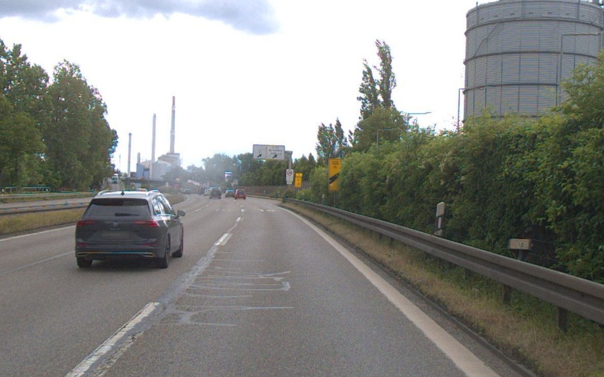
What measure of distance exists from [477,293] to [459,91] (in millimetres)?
44855

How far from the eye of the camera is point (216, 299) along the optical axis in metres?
11.6

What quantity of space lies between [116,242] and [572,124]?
815 cm

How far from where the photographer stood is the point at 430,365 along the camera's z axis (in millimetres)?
7365

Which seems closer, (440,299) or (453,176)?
(440,299)

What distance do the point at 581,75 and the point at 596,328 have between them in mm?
2580

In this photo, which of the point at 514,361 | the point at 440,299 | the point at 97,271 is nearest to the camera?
the point at 514,361

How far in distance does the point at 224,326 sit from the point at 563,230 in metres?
4.07

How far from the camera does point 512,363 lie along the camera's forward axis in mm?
7421

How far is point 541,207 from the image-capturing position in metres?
10.7

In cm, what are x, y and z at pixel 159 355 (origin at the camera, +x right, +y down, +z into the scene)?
(-133, 148, 772)

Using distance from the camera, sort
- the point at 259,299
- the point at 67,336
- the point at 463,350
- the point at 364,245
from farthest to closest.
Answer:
1. the point at 364,245
2. the point at 259,299
3. the point at 67,336
4. the point at 463,350

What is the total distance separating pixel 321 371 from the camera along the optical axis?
7098 mm

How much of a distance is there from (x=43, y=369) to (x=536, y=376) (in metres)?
4.14

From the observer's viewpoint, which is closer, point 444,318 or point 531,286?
point 531,286

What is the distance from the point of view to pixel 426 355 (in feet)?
25.6

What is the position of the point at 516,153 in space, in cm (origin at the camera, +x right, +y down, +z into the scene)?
(319, -50, 1231)

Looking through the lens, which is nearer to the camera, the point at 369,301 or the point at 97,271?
the point at 369,301

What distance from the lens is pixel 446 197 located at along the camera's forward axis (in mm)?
16796

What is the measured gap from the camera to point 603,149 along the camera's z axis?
321 inches

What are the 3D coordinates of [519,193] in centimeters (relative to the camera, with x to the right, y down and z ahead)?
(310, 6, 1178)

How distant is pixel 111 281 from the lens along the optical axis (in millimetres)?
13932

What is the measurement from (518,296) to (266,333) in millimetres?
2919
